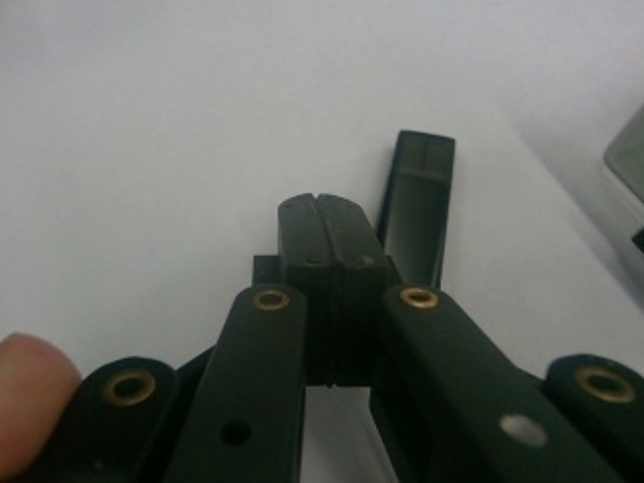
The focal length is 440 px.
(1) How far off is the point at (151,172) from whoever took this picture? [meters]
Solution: approximately 0.126 meters
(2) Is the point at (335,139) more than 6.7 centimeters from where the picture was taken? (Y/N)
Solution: Y
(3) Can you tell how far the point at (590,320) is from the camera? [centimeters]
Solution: approximately 10.5 centimeters
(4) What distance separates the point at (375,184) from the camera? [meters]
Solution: approximately 0.122 meters
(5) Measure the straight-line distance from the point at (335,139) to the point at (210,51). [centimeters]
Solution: approximately 5.8 centimeters
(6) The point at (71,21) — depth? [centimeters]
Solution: approximately 15.9 centimeters
